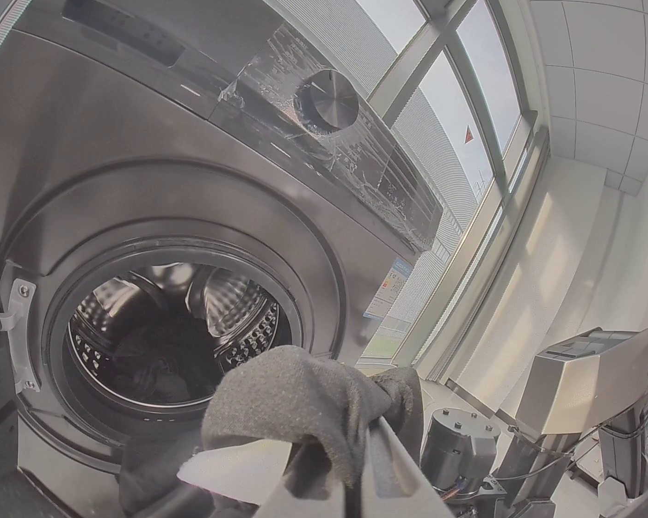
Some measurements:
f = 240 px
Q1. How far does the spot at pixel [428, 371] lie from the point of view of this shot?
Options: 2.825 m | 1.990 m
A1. 1.990 m

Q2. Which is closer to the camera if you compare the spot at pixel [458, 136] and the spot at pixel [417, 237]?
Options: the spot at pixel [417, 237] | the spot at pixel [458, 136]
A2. the spot at pixel [417, 237]

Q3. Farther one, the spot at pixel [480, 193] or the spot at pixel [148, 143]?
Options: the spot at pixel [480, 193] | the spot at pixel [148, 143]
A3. the spot at pixel [480, 193]

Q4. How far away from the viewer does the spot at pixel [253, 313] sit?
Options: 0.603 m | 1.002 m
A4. 0.603 m

